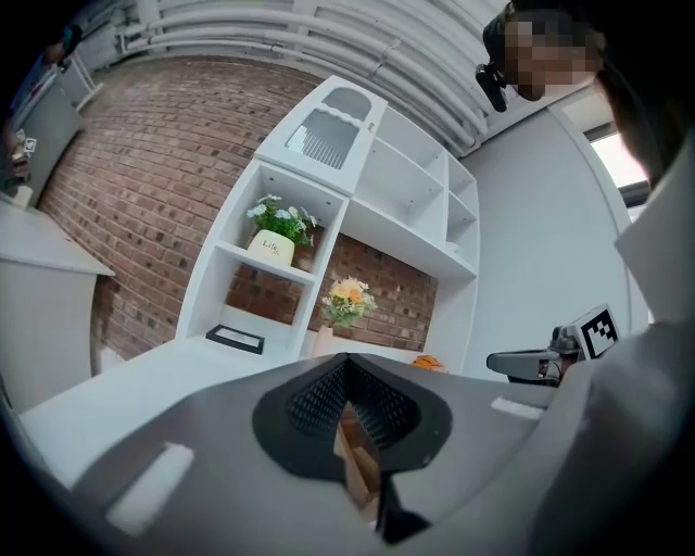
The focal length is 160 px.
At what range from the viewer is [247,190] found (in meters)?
0.367

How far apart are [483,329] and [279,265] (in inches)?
45.21

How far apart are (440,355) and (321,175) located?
910 millimetres

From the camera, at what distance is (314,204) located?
50.2 centimetres

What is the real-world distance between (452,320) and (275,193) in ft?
3.070

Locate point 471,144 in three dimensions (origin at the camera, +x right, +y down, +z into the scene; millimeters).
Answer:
(1098, -1135, 1004)

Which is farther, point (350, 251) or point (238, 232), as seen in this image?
point (350, 251)

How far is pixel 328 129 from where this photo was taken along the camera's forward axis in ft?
1.444

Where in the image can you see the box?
(353, 462)

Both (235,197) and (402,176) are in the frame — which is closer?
(235,197)

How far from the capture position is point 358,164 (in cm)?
45.5

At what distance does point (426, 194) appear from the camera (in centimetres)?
71.8

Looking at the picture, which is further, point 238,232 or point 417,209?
point 417,209

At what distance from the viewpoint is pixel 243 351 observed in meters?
0.361

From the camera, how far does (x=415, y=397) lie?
0.050 m

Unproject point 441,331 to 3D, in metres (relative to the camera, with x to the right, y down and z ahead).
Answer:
(0.486, 0.299, 0.750)

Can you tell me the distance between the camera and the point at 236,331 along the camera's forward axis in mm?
435

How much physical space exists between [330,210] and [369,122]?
407 millimetres
